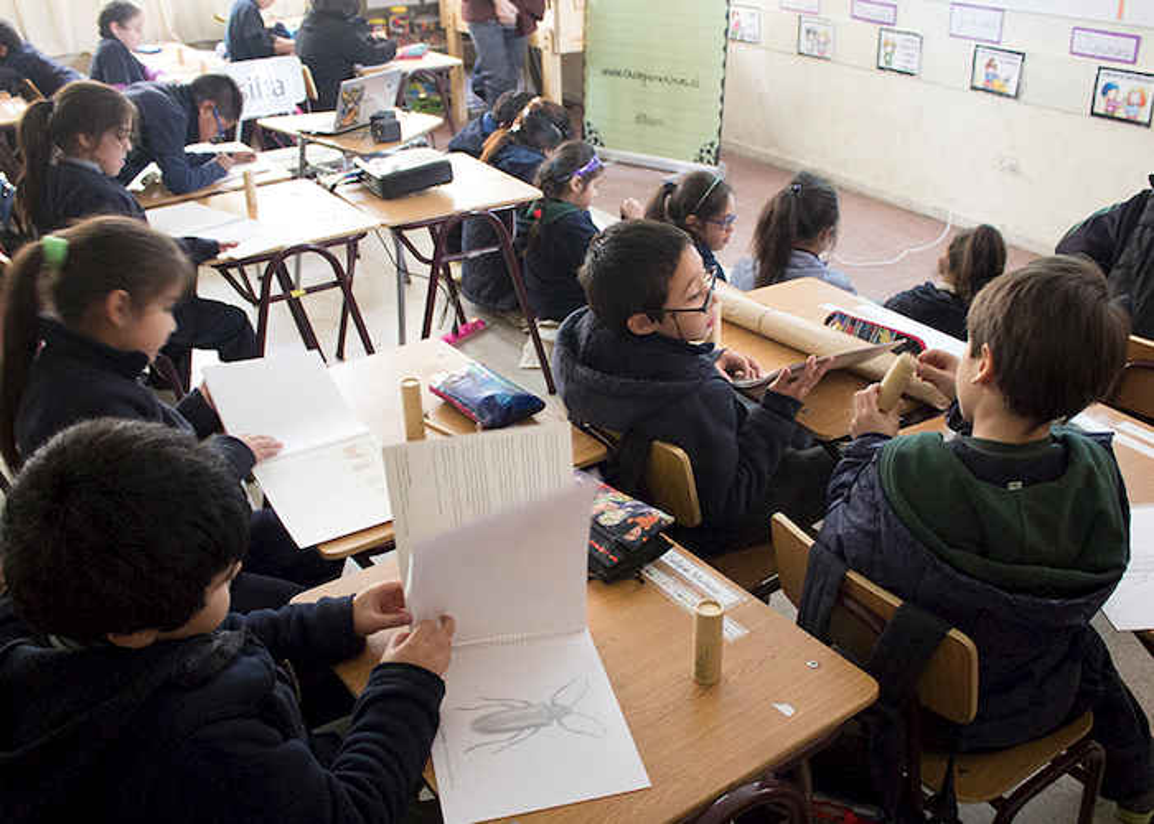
direct distance the cardboard tube at (813, 340)–the navy blue jacket at (975, 605) = 0.89 meters.
direct distance the pencil case at (487, 396)–the boy with glasses at (686, 384) = 0.36 meters.
direct distance the open book at (310, 440)–the surface at (739, 699) = 0.95 meters.
direct distance the surface at (902, 544)–the surface at (99, 457) = 1.06 meters.
farther object (the navy blue jacket at (975, 605) | the boy with glasses at (686, 384)) = The boy with glasses.
distant one of the pencil case at (487, 396), the surface at (739, 699) = The pencil case at (487, 396).
camera-nearest of the open book at (310, 440) and the surface at (99, 457) = The surface at (99, 457).
